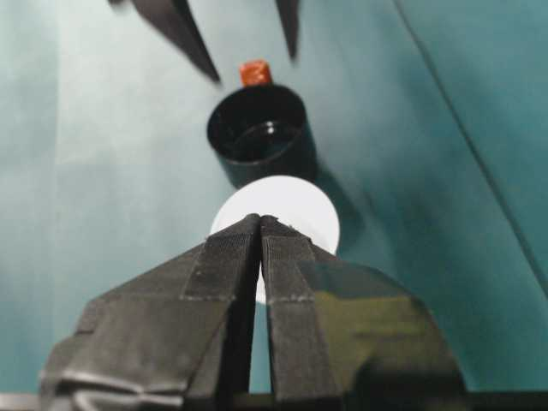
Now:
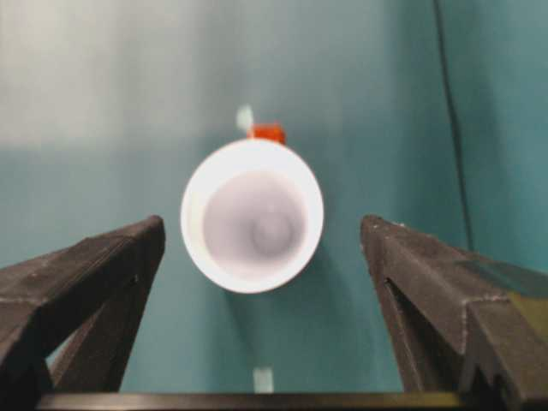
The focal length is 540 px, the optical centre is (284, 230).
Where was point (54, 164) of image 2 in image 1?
[101, 160]
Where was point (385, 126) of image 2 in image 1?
[362, 62]
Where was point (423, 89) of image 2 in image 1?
[388, 29]
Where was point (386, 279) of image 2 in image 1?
on the gripper
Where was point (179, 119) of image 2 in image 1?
[194, 104]
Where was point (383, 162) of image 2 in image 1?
[366, 86]
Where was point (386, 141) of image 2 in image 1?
[366, 72]
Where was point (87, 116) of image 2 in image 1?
[124, 122]
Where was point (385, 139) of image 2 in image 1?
[365, 71]
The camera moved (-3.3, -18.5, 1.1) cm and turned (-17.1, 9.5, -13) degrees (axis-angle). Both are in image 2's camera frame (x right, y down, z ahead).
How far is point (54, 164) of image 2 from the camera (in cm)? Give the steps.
In image 1: (101, 160)
Lens distortion: small
With the camera's turn undone = (101, 160) rotated by (17.1, -9.5, 13) degrees = (13, -88)
Parallax in y = -88 - 164 = -252 px
Pixels from centre = -88 - 230 = -318 px
Depth = (focal length · move down - pixels from centre · move ahead) / parallax = (540 · (-18.5) - (-318) · 1.1) / (-252) = (-9990 - (-349.8)) / (-252) = -9640.2 / (-252) = 38.3 cm
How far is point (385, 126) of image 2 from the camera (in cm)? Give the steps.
In image 1: (362, 62)
Lens distortion: small
With the camera's turn undone = (362, 62) rotated by (17.1, -9.5, 13) degrees = (337, -117)
Parallax in y = -117 - 126 = -243 px
Pixels from centre = -117 - 230 = -347 px
Depth = (focal length · move down - pixels from centre · move ahead) / parallax = (540 · (-18.5) - (-347) · 1.1) / (-243) = (-9990 - (-381.7)) / (-243) = -9608.3 / (-243) = 39.5 cm
